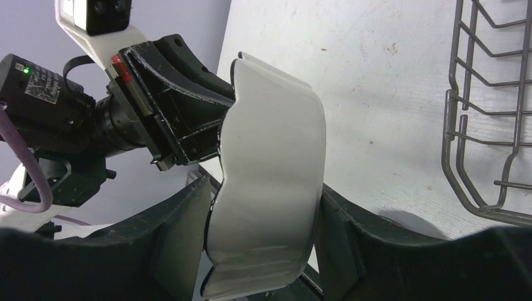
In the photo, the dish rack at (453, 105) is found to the right of the gripper.
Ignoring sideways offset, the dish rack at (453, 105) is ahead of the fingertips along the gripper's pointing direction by 8.7 cm.
